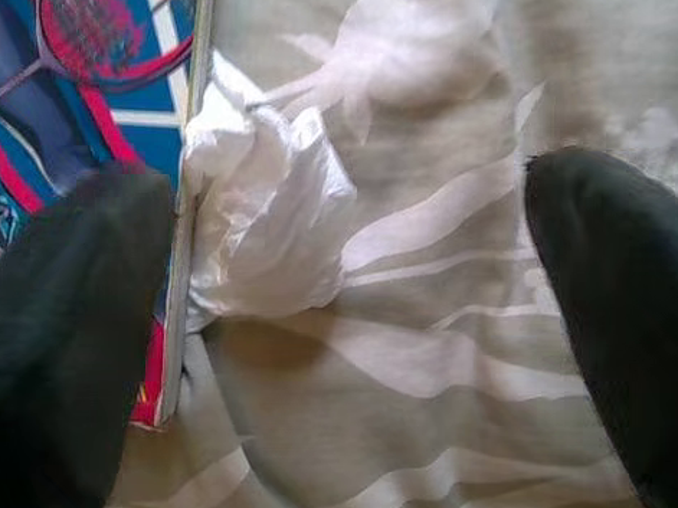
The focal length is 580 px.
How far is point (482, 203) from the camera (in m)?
0.140
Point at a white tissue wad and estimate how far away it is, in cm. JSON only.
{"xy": [274, 219], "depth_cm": 12.9}
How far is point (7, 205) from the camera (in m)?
0.135
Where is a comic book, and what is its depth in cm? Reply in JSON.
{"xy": [43, 32], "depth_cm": 13.1}
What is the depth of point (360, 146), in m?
0.140
